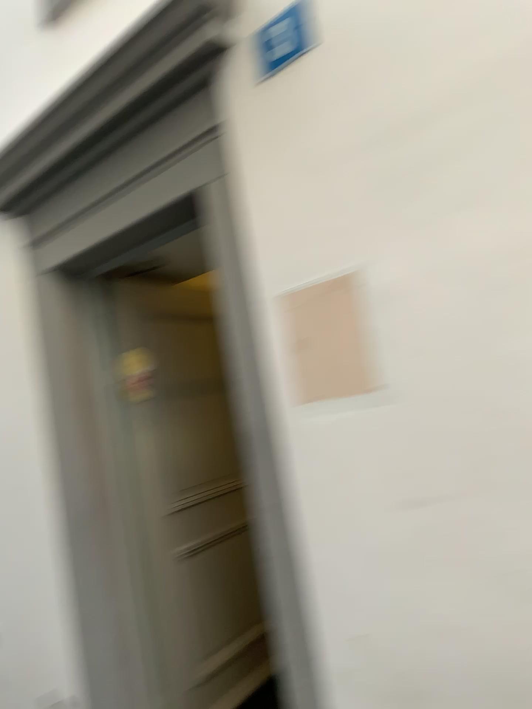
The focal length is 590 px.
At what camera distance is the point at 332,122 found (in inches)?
63.5

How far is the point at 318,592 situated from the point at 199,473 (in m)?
1.68

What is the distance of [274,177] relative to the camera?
1.76 meters

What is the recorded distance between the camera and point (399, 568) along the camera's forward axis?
153 cm

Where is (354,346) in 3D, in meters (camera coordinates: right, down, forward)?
(0.24, 0.00, 1.60)

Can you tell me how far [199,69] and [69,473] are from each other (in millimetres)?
1772

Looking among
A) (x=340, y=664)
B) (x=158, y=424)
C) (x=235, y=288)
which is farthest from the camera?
(x=158, y=424)

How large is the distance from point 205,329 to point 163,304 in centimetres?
39

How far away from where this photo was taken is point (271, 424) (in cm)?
181

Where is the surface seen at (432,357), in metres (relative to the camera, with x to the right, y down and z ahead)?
(0.41, 0.03, 1.45)

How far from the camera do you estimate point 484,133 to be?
1.34 meters

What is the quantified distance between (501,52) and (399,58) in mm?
261

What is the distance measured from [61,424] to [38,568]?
68 centimetres

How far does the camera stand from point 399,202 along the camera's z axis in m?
1.50

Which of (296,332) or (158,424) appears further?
(158,424)

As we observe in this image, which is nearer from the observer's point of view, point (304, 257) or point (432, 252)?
point (432, 252)

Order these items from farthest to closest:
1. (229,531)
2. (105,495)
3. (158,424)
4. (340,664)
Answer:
(229,531) → (158,424) → (105,495) → (340,664)

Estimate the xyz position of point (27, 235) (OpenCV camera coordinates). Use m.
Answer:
(-1.10, -0.52, 2.74)

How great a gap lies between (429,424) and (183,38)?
1.42 metres

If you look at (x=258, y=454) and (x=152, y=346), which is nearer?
(x=258, y=454)

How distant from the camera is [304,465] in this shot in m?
1.73

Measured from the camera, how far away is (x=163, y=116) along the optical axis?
82.0 inches

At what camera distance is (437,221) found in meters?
1.43
